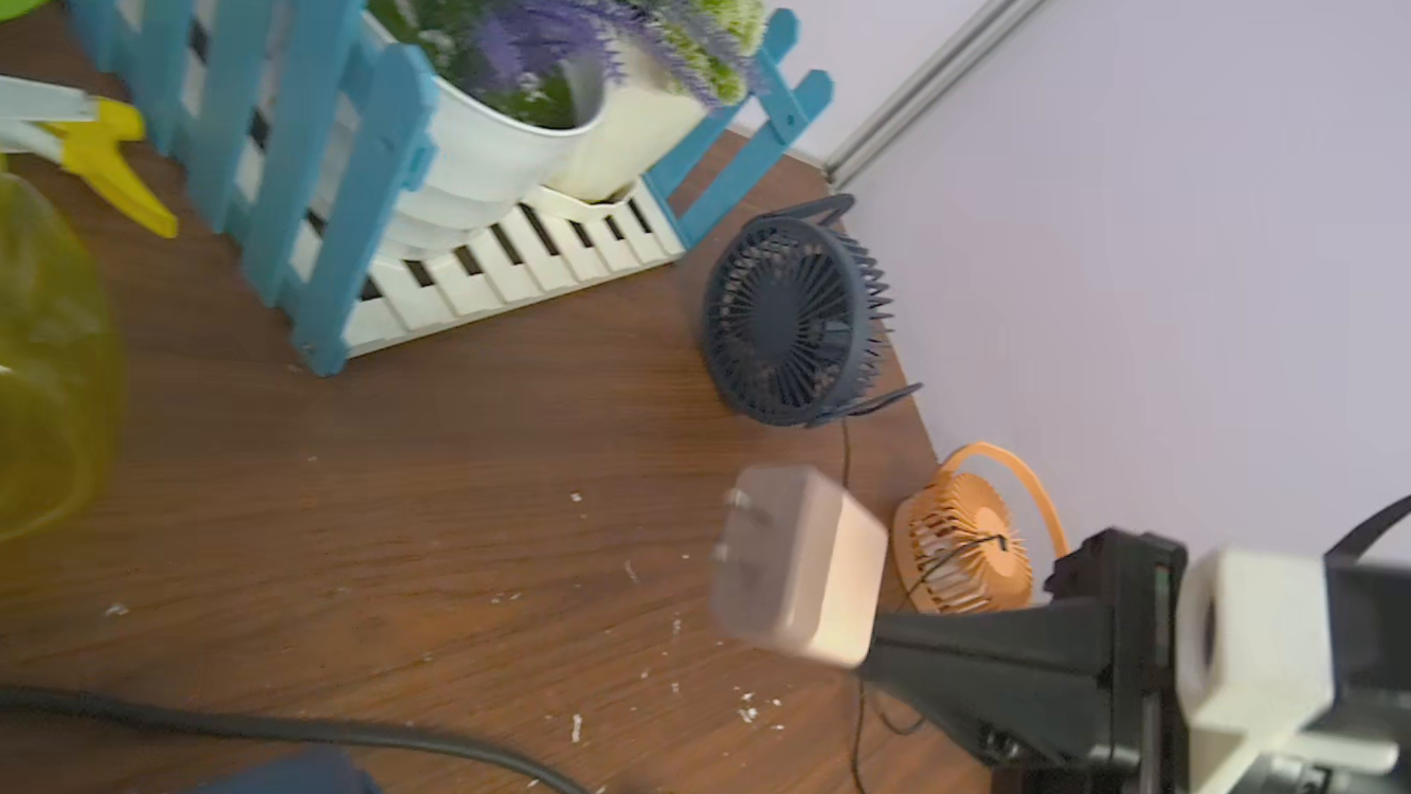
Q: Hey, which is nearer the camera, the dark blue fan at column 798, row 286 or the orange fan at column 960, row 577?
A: I'd say the dark blue fan.
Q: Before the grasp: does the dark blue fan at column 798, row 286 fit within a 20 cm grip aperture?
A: Yes.
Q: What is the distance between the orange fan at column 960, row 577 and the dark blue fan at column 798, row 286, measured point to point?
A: 26.5 cm
